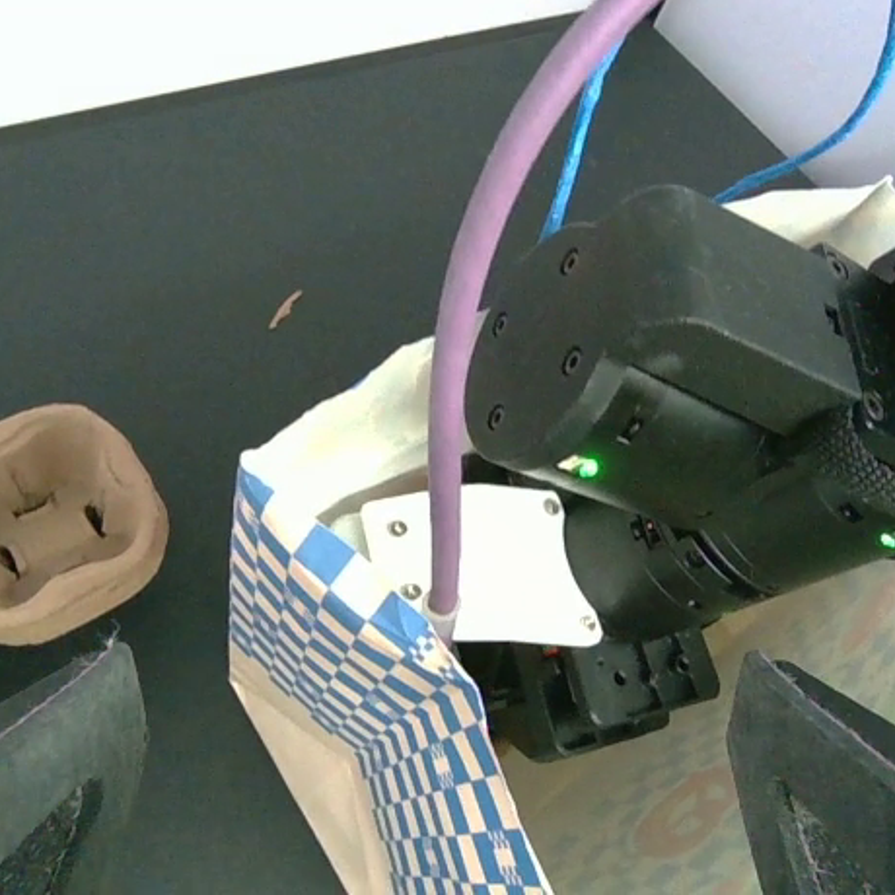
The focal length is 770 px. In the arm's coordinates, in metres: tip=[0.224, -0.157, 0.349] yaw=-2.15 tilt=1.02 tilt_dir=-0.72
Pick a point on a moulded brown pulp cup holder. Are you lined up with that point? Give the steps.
Moulded brown pulp cup holder: pixel (28, 526)
Spot straight below the gripper: (283, 852)
Offset right in the picture ≈ -0.152 m
Offset up in the picture ≈ 0.145 m
Picture right, in the arm's axes = (cos(yaw), sin(yaw)) = (cos(-2.15), sin(-2.15)) = (-0.547, -0.837)
Picture up, in the arm's axes = (-sin(yaw), cos(yaw)) = (0.837, -0.547)
Move = offset right × picture right + offset up × picture up = -0.152 × (-0.547, -0.837) + 0.145 × (0.837, -0.547) = (0.205, 0.048) m
Target = tip + move = (0.224, -0.157) + (0.205, 0.048) = (0.429, -0.109) m
Distance to move = √(0.205² + 0.048²) = 0.211 m
Lined up (within 0.02 m)? 0.211 ≥ 0.02, so no
